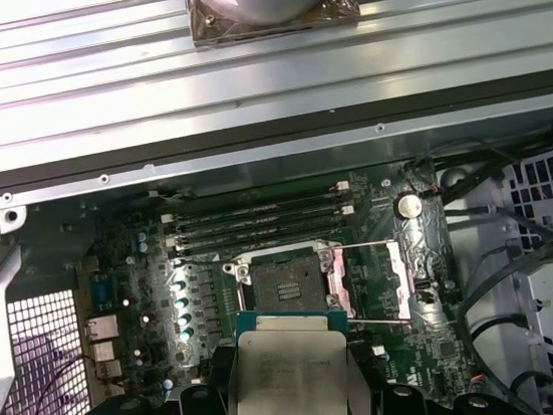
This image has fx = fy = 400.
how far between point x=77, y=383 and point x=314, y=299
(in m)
0.190 m
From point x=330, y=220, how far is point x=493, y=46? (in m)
0.227 m
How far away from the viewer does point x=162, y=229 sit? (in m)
0.340 m
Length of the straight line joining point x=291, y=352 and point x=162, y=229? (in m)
0.216 m
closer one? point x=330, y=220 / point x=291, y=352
point x=291, y=352
